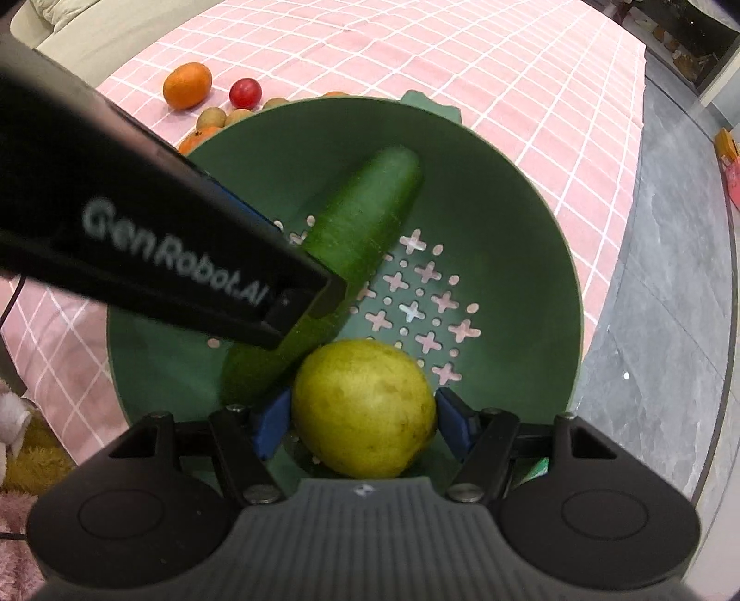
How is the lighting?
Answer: Bright and fairly even
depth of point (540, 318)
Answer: 14.7cm
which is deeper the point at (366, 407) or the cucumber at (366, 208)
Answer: The cucumber
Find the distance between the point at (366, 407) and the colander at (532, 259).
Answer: 10.7cm
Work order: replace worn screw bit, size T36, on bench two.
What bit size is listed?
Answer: The listed bit size is T36.
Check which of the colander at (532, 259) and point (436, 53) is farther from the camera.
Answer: Point (436, 53)
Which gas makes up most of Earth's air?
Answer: Nitrogen
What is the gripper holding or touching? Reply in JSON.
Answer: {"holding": "round yellow-green fruit"}
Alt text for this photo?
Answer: A gripper reaches into a green colander on a pink checked tablecloth, with produce inside and small fruits behind it.
